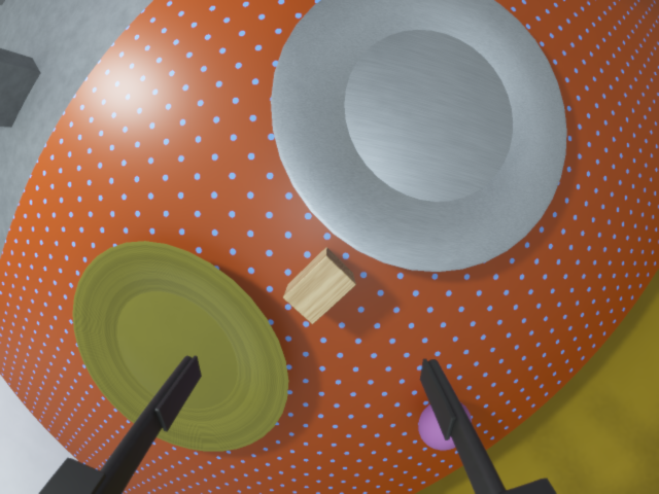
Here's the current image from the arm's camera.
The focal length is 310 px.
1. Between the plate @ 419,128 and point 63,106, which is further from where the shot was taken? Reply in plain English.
Comparing point 63,106 with the plate @ 419,128, the object at greater depth is point 63,106.
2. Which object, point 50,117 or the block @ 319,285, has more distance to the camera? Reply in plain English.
Of point 50,117 and the block @ 319,285, the one with the larger depth is point 50,117.
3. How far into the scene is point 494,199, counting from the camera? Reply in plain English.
Relative to the camera, point 494,199 sits at a depth of 0.242 m.
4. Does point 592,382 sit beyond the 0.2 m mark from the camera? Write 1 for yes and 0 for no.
1
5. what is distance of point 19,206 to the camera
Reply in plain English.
Point 19,206 sits 0.245 m from the camera.
